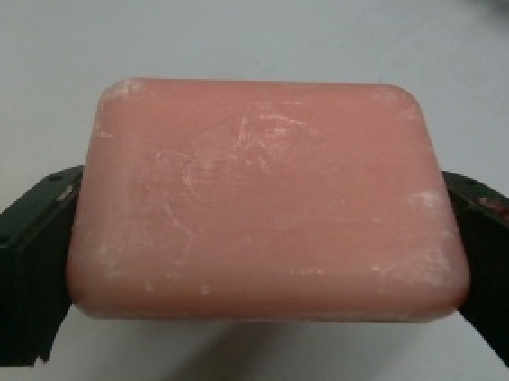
What depth does the camera see the pink soap bar at in centimetres?
7.4

Is the pink soap bar's width bigger than 10 cm?
Nope.

Longest visible extent of the pink soap bar in centimetres?
7.3

